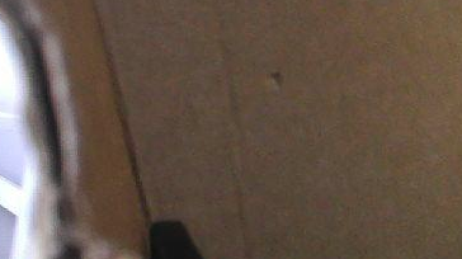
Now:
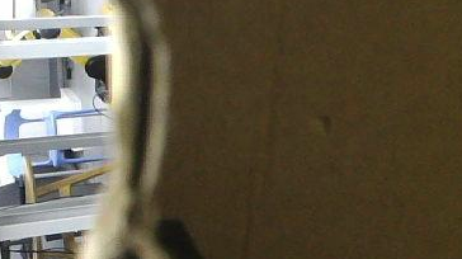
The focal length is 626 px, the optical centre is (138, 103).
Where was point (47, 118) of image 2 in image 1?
out of view
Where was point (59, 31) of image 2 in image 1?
out of view
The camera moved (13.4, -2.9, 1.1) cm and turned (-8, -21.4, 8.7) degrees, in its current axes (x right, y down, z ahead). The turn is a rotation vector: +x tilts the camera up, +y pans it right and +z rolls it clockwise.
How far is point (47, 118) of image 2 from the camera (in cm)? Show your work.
Same point in image 1: out of view, so can't triangulate
Estimated depth ≈ 373.6 cm
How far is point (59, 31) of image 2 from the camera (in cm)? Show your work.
Same point in image 1: out of view, so can't triangulate
Estimated depth ≈ 302.2 cm
